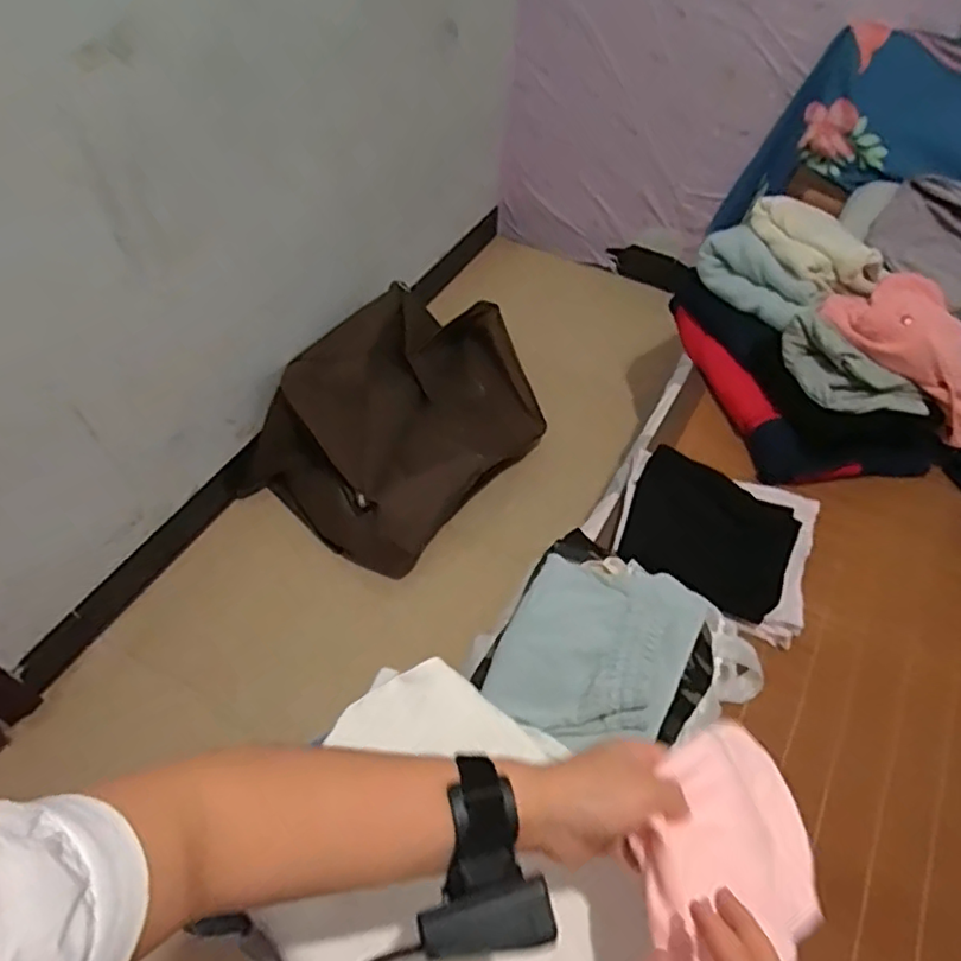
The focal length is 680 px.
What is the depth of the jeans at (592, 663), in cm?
80.3
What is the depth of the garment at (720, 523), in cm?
106.6
